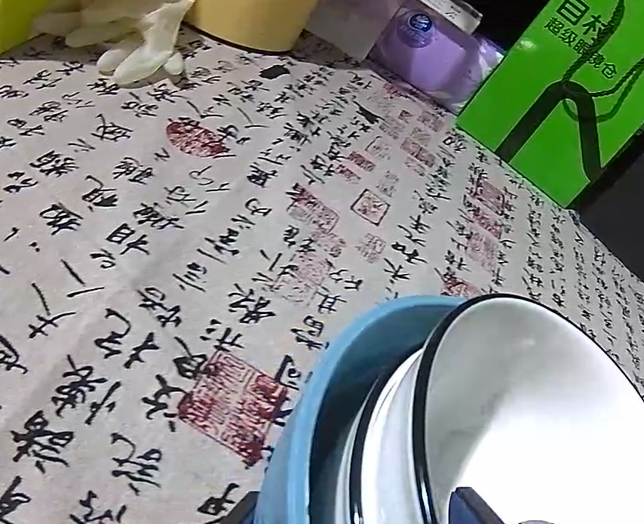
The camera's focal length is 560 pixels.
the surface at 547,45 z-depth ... 57.6 centimetres
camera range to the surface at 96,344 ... 22.0 centimetres
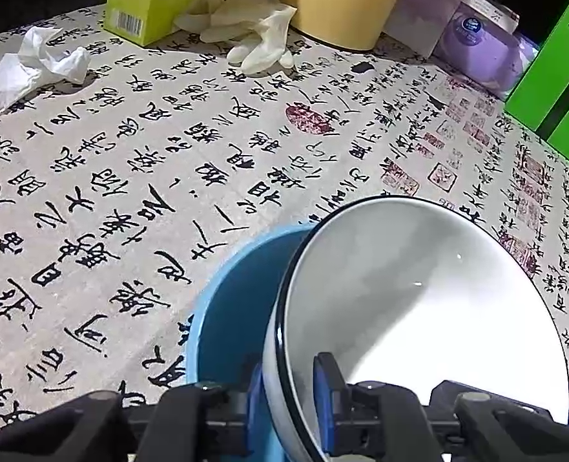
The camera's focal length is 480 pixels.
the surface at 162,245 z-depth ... 26.3 centimetres
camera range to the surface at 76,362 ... 19.9 centimetres
